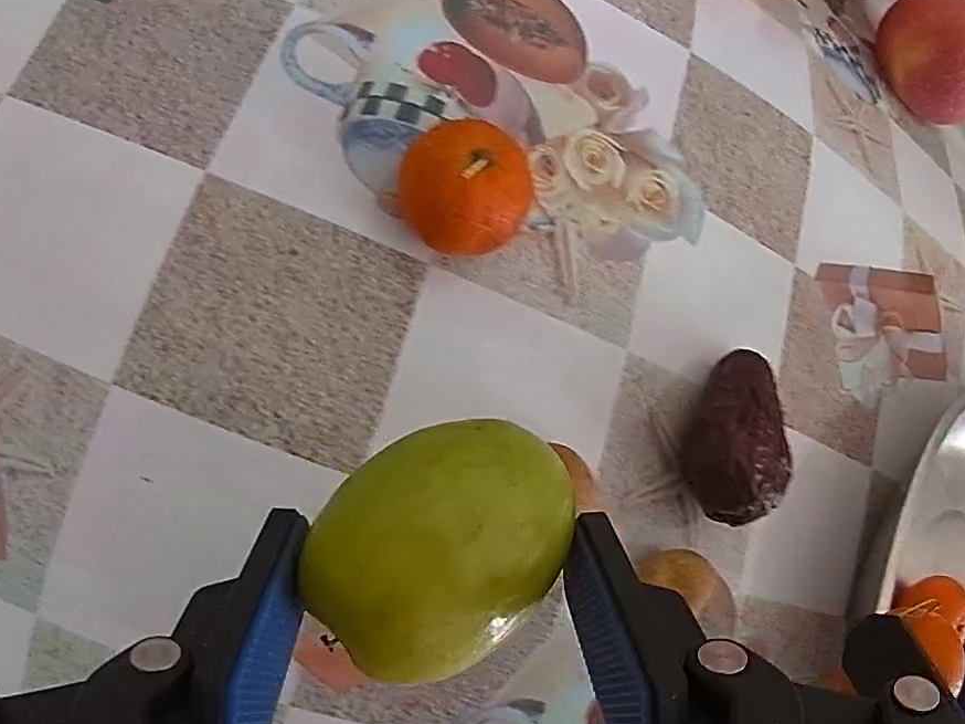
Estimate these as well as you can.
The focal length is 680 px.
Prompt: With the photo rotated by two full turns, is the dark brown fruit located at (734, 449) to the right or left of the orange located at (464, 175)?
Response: Right

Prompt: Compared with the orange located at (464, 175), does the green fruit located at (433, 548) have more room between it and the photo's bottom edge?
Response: No

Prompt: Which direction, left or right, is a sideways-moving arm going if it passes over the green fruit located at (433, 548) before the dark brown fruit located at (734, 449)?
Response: Right

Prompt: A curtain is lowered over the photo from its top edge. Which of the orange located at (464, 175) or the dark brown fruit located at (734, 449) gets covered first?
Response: The orange

